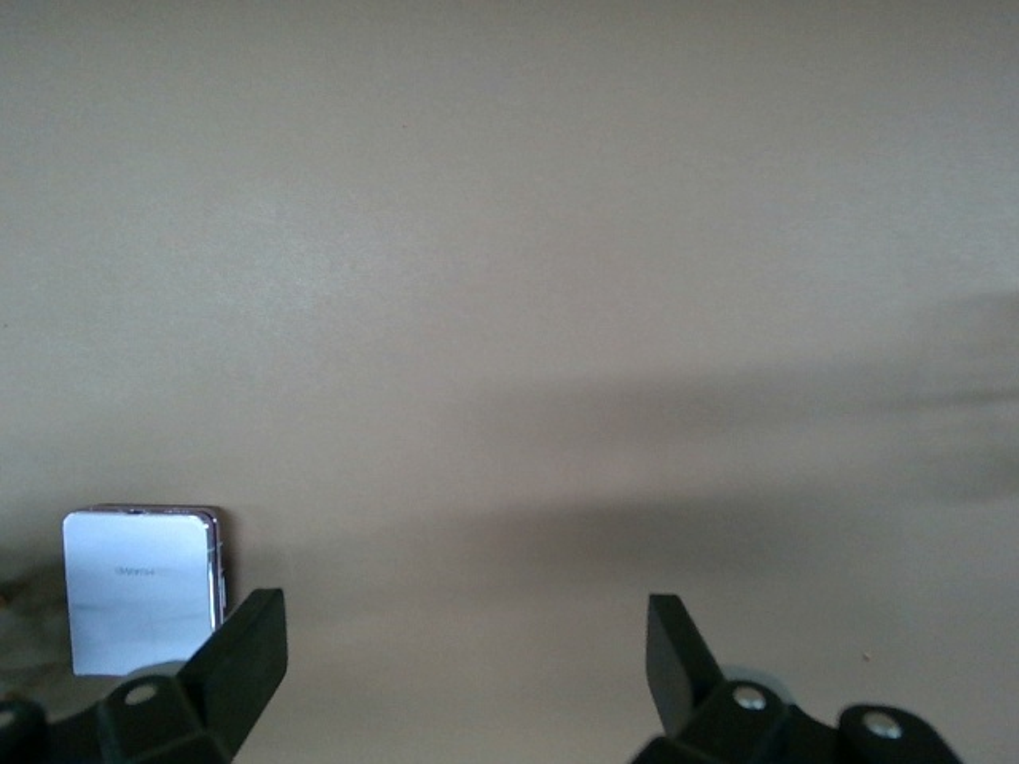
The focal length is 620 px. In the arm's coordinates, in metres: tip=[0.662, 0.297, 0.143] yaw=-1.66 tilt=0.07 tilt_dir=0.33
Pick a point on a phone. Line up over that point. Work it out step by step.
Phone: at (144, 564)
Going straight down, the gripper lands at: (497, 487)
Offset right in the picture ≈ -0.173 m
Offset up in the picture ≈ -0.034 m
Picture right, in the arm's axes = (cos(yaw), sin(yaw)) = (cos(-1.66), sin(-1.66)) = (-0.089, -0.996)
Picture up, in the arm's axes = (-sin(yaw), cos(yaw)) = (0.996, -0.089)
Move = offset right * picture right + offset up * picture up = -0.173 * (-0.089, -0.996) + (-0.034) * (0.996, -0.089) = (-0.018, 0.175) m
New position = tip + move = (0.662, 0.297) + (-0.018, 0.175) = (0.644, 0.472) m
Distance to move = sqrt((-0.018)^2 + 0.175^2) = 0.176 m
Lined up before moving (within 0.02 m)? 0.176 >= 0.02, so no
